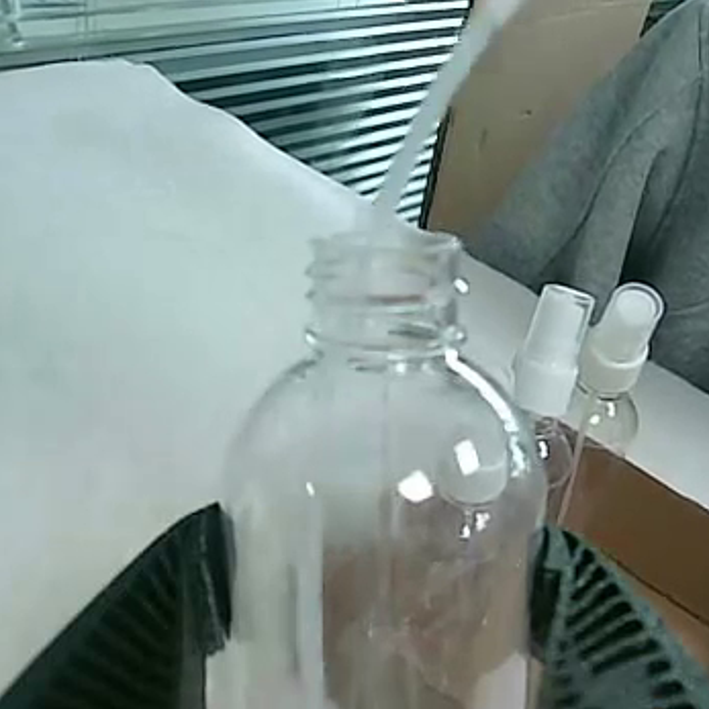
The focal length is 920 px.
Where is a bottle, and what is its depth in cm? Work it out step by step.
Pixel: (383, 503)
Opposite edges: (233, 556), (526, 556)
Span in the image = 526 - 233 = 293 px
Physical span ~ 4.0 cm
Depth = focal length * physical span / span in the image = 920 * 4.0 / 293 = 12.6 cm
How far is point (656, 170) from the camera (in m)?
0.534
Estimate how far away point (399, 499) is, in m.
0.120
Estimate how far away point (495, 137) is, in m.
1.246
